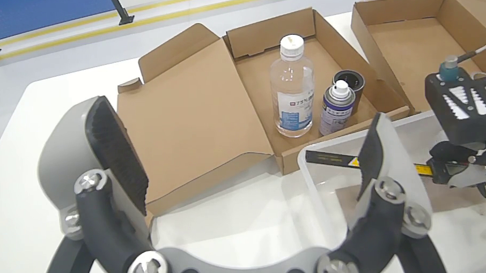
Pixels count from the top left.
the bottle at x=292, y=74 camera depth: 35.0cm
estimated width of the bottle at x=292, y=74: 6.1cm
